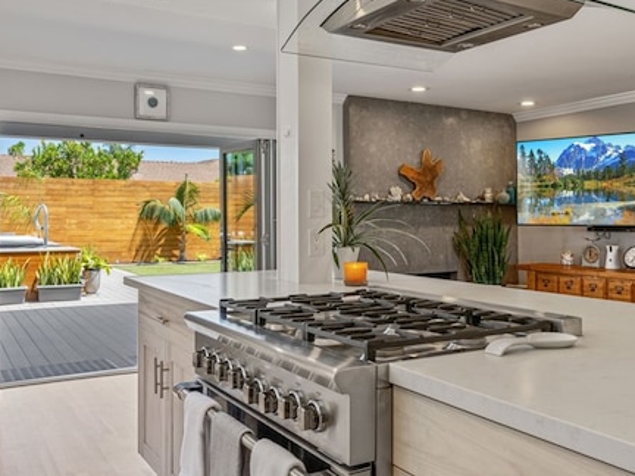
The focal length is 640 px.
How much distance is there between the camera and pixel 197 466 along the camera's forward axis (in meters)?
1.74

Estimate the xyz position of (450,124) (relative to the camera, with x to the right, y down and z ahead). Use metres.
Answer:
(1.38, -1.18, 6.49)

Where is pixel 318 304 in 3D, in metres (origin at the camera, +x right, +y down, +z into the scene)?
(0.00, 0.20, 1.94)

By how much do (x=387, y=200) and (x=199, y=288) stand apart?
356 cm

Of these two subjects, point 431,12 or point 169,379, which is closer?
point 431,12

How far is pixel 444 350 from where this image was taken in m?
1.34

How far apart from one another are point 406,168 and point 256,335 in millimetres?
4796

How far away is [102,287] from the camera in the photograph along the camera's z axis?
31.7 ft

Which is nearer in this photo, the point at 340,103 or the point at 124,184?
the point at 340,103

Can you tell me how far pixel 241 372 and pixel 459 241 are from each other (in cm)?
518

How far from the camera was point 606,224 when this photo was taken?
5638 mm

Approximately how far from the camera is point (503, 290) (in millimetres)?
2487

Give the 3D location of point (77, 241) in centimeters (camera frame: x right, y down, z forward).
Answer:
(-401, 6, 1076)

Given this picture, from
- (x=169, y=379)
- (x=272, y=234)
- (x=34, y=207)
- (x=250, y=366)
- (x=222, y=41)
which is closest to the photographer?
(x=250, y=366)

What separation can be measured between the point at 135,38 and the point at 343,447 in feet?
11.2

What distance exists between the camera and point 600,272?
5.48m

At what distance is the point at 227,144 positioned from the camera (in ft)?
20.2

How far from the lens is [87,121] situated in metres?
4.74

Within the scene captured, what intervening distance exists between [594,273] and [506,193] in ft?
5.18

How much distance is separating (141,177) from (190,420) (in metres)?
10.7

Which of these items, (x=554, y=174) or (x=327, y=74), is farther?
(x=554, y=174)

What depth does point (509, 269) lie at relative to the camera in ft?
22.3

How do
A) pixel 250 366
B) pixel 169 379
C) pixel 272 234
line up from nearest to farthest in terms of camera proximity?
pixel 250 366 → pixel 169 379 → pixel 272 234
